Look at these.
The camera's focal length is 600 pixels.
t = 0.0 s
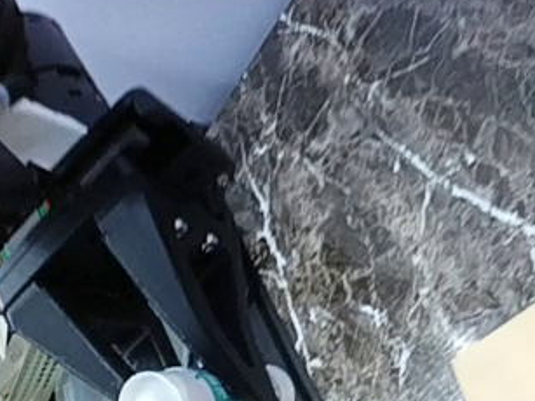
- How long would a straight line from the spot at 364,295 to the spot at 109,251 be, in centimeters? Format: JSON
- {"estimate_cm": 29.1}
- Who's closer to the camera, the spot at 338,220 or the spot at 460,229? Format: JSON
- {"estimate": "spot at 460,229"}
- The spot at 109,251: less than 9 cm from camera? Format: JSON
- {"estimate": false}
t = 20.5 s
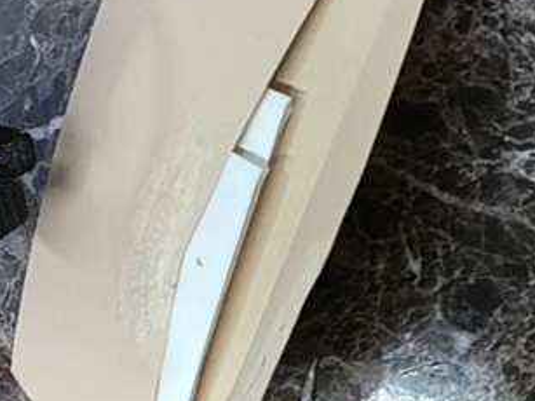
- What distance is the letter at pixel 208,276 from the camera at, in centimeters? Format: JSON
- {"estimate_cm": 16.7}
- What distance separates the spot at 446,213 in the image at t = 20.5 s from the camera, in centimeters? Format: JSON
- {"estimate_cm": 13.1}
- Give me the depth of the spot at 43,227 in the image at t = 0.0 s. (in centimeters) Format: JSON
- {"estimate_cm": 19.1}
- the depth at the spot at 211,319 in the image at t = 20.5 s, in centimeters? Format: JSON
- {"estimate_cm": 16.7}
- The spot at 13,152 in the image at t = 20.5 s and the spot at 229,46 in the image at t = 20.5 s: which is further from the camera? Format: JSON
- {"estimate": "spot at 13,152 in the image at t = 20.5 s"}
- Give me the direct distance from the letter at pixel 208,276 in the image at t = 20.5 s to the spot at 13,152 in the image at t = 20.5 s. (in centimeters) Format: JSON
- {"estimate_cm": 10.3}
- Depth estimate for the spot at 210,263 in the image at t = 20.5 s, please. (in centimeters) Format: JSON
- {"estimate_cm": 16.7}
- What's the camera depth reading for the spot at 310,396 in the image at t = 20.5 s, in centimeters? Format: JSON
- {"estimate_cm": 15.4}
